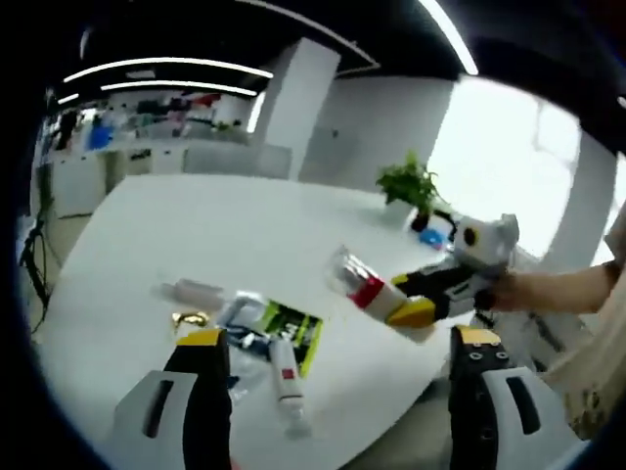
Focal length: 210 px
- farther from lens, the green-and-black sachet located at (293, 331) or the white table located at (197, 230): the white table
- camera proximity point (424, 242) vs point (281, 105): point (424, 242)
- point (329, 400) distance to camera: 211 millimeters
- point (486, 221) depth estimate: 195 millimeters
